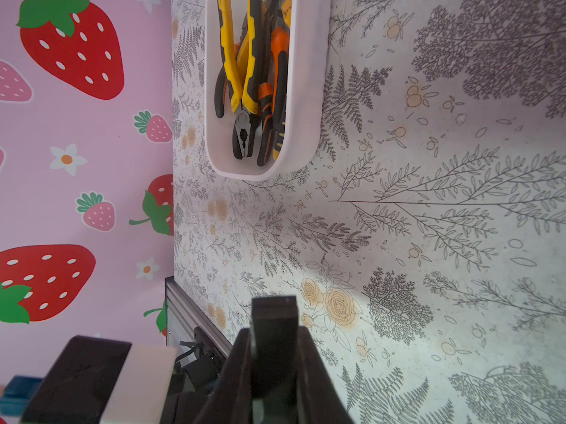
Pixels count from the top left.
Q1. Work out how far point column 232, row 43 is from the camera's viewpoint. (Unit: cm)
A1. 28.0 cm

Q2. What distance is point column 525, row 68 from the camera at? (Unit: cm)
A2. 15.6 cm

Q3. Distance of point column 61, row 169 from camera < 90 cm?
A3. yes

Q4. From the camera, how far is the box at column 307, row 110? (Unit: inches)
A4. 9.0 in

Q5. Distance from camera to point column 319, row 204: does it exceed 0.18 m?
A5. yes

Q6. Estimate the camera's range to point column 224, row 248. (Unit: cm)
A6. 44.5 cm

